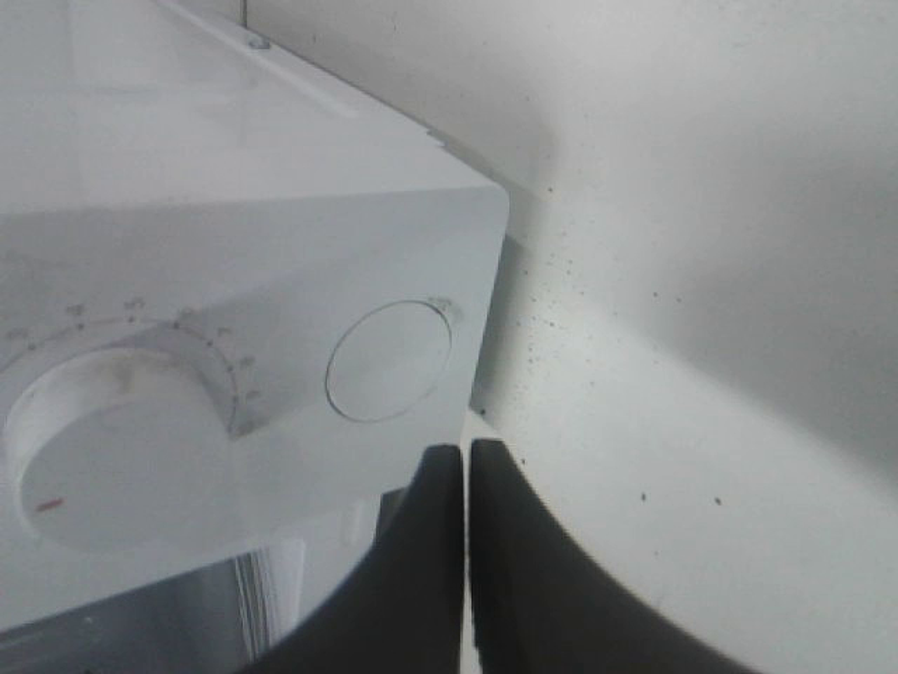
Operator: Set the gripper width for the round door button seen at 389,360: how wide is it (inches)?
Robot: 1.3 inches
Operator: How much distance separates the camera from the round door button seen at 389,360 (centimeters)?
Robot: 16.7 centimeters
